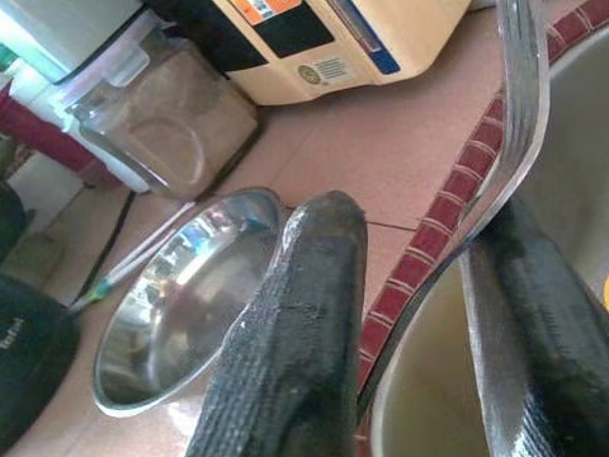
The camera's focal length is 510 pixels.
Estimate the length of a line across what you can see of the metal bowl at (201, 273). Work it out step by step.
Physical size ≈ 15.4 cm
Edges: (116, 415), (253, 189)
Apparent size = √((253 − 116)² + (415 − 189)²) = 264 px
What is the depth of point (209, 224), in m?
0.37
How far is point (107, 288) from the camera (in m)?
0.47
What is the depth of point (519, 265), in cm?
7.0
